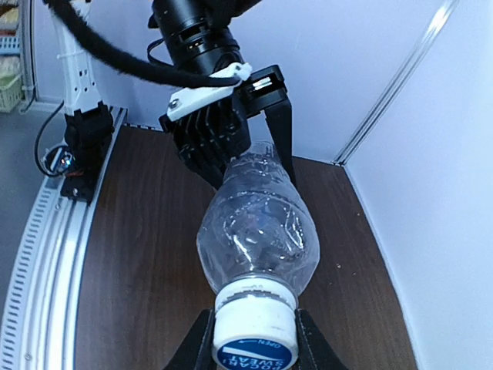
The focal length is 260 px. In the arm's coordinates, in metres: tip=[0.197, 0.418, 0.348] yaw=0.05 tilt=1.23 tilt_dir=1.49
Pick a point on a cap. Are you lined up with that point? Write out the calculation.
Cap: pixel (256, 325)
Spot straight below the gripper: (254, 323)
Error right in the image: about -0.006 m
Error up in the image: about -0.007 m
Image right, in the arm's axes = (cos(yaw), sin(yaw)) = (cos(0.05), sin(0.05)) = (0.999, 0.050)
Image up, in the arm's axes = (-sin(yaw), cos(yaw)) = (-0.050, 0.999)
Move = error right * image right + error up * image up = -0.006 * (0.999, 0.050) + (-0.007) * (-0.050, 0.999) = (-0.006, -0.007) m
New position = tip + move = (0.197, 0.418) + (-0.006, -0.007) = (0.191, 0.411) m
Distance to move = sqrt((-0.006)^2 + (-0.007)^2) = 0.009 m
Lined up (within 0.02 m)? 0.009 < 0.02, so yes
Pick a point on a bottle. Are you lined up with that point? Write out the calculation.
Bottle: pixel (257, 239)
Spot straight below the gripper: (254, 323)
Error right in the image: about -0.002 m
Error up in the image: about 0.033 m
Image right, in the arm's axes = (cos(yaw), sin(yaw)) = (cos(0.05), sin(0.05)) = (0.999, 0.050)
Image up, in the arm's axes = (-sin(yaw), cos(yaw)) = (-0.050, 0.999)
Move = error right * image right + error up * image up = -0.002 * (0.999, 0.050) + 0.033 * (-0.050, 0.999) = (-0.004, 0.033) m
New position = tip + move = (0.197, 0.418) + (-0.004, 0.033) = (0.193, 0.451) m
Distance to move = sqrt((-0.004)^2 + 0.033^2) = 0.033 m
Lined up (within 0.02 m)? 0.033 >= 0.02, so no
